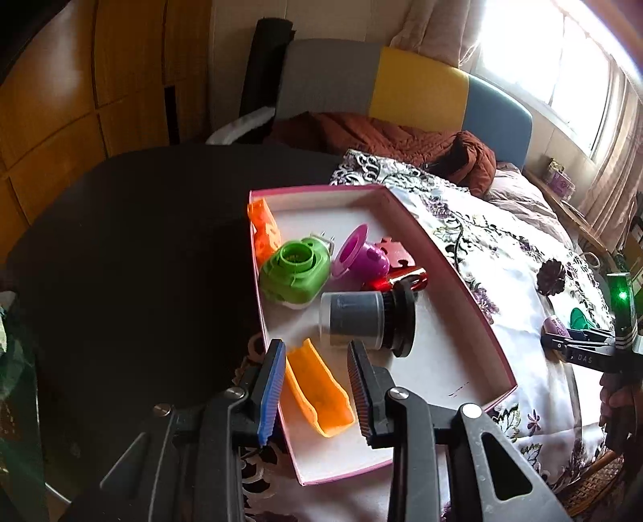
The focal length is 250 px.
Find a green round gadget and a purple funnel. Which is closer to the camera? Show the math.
Green round gadget: pixel (294, 273), depth ≈ 19.3 cm
Purple funnel: pixel (362, 253), depth ≈ 21.6 cm
Comparison: 19.3 < 21.6
Closer: green round gadget
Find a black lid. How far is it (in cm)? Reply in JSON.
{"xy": [404, 319], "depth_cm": 16.3}
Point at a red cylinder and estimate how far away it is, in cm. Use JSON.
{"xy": [418, 278], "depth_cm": 22.5}
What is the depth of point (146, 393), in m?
0.150
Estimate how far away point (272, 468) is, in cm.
13.0
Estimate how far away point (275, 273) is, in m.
0.195
